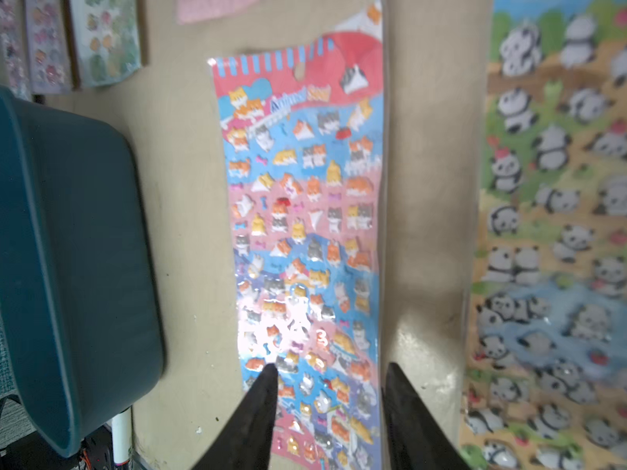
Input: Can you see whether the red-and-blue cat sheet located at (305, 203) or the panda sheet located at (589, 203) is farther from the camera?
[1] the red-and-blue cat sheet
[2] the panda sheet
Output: [1] the red-and-blue cat sheet
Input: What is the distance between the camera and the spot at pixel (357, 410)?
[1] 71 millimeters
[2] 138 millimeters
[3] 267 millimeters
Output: [2] 138 millimeters
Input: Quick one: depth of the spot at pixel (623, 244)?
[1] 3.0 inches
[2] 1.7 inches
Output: [1] 3.0 inches
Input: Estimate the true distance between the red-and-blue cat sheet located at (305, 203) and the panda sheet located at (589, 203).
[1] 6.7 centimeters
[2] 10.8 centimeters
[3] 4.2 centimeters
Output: [2] 10.8 centimeters
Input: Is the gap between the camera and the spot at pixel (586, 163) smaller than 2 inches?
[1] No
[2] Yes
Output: [1] No
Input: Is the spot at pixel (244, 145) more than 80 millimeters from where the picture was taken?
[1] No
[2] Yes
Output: [2] Yes
